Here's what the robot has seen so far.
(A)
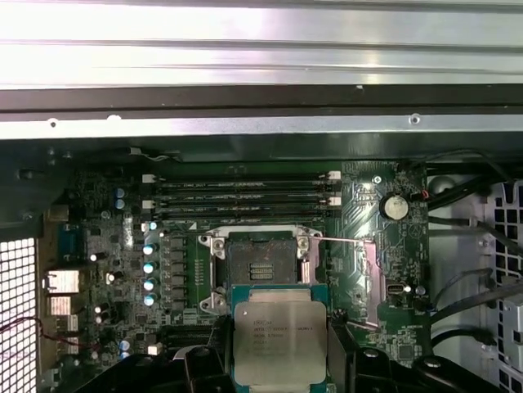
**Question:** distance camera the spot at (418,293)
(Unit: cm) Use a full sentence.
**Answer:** The distance from the camera to the spot at (418,293) is 27.2 cm.

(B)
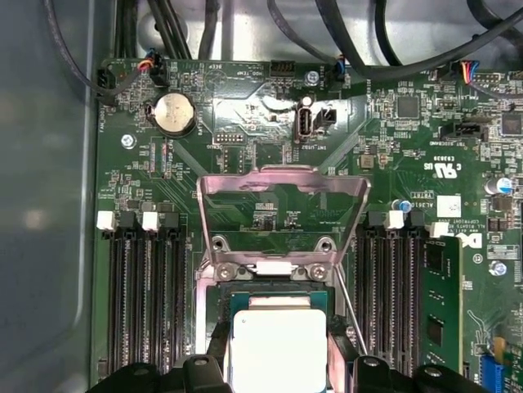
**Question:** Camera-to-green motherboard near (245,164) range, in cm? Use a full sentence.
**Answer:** From the viewpoint of this photo, the green motherboard near (245,164) is 16.9 cm away.

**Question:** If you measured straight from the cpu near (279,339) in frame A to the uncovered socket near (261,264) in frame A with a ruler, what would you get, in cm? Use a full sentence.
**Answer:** As the crow flies, the cpu near (279,339) in frame A to the uncovered socket near (261,264) in frame A is 12.1 cm.

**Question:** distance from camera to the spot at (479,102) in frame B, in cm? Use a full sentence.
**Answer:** The distance between the lens and the spot at (479,102) in frame B is 17.5 cm.

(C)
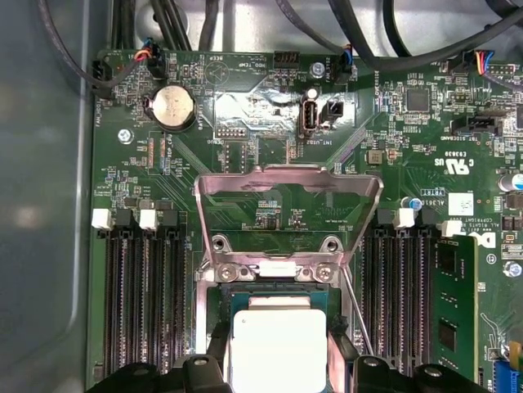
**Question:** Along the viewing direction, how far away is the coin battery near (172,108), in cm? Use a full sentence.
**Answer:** The range from the camera to the coin battery near (172,108) is 15.5 cm.

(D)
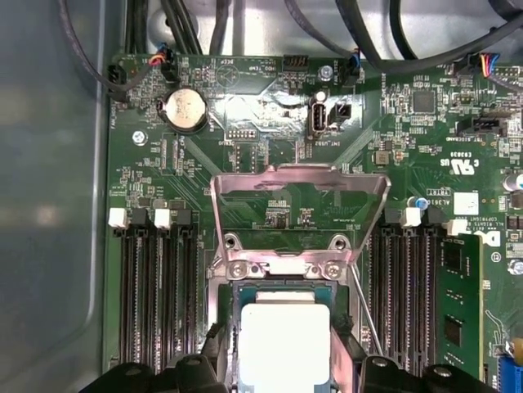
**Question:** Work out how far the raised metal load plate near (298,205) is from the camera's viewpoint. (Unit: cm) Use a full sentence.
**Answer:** The image puts the raised metal load plate near (298,205) at a depth of 16.6 cm.

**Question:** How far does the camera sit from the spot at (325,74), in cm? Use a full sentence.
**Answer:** The spot at (325,74) lies at roughly 16.8 cm from the camera.

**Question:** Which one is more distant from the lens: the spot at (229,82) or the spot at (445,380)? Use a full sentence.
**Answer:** For the spot at (229,82) versus the spot at (445,380), the deeper object is the spot at (229,82).

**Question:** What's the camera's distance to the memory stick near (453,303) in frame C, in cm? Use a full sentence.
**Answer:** The memory stick near (453,303) in frame C appears at a camera distance of 14.1 cm.

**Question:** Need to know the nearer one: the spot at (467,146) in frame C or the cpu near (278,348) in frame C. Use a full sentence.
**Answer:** Comparing the spot at (467,146) in frame C with the cpu near (278,348) in frame C, the nearer to the camera is the cpu near (278,348) in frame C.

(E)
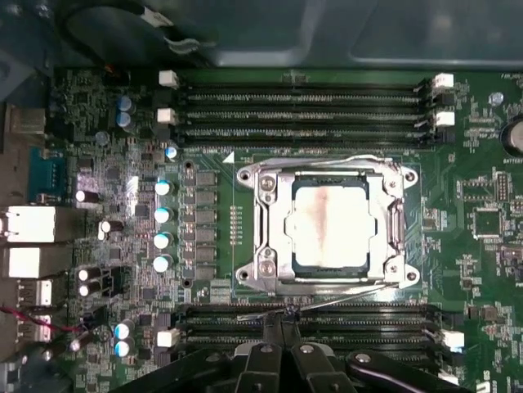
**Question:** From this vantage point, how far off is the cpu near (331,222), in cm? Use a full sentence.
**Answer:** The cpu near (331,222) appears at a camera distance of 17.6 cm.

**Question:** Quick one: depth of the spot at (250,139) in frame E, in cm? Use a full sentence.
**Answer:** The distance between the lens and the spot at (250,139) in frame E is 18.4 cm.

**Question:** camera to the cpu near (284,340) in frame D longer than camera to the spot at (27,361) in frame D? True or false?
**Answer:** True

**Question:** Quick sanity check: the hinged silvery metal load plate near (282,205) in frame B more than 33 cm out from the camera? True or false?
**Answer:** False

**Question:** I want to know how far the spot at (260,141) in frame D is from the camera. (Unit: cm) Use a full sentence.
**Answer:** The spot at (260,141) in frame D appears at a camera distance of 16.7 cm.

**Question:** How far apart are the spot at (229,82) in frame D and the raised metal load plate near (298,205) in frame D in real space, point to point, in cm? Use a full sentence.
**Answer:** The direct distance between the spot at (229,82) in frame D and the raised metal load plate near (298,205) in frame D works out to 7.2 cm.

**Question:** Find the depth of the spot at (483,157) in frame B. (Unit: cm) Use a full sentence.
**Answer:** The estimated depth of the spot at (483,157) in frame B from the camera is 17.4 cm.

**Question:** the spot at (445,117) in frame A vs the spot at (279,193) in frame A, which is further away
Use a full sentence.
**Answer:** In terms of distance to the camera, between the spot at (445,117) in frame A and the spot at (279,193) in frame A the larger belongs to the spot at (279,193) in frame A.

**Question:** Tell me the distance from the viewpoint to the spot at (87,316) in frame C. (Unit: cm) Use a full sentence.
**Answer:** The spot at (87,316) in frame C appears at a camera distance of 15.5 cm.

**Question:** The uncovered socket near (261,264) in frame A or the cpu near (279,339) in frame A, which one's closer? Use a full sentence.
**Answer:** Depth-wise, of the cpu near (279,339) in frame A and the uncovered socket near (261,264) in frame A, the nearer is the cpu.

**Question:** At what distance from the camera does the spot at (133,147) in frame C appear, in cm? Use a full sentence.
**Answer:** The spot at (133,147) in frame C sits 16.0 cm from the camera.

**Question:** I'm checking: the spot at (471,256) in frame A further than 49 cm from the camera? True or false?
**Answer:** False

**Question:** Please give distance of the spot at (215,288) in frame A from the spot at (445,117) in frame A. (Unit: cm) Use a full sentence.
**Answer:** The actual distance between the spot at (215,288) in frame A and the spot at (445,117) in frame A is close to 20.8 cm.

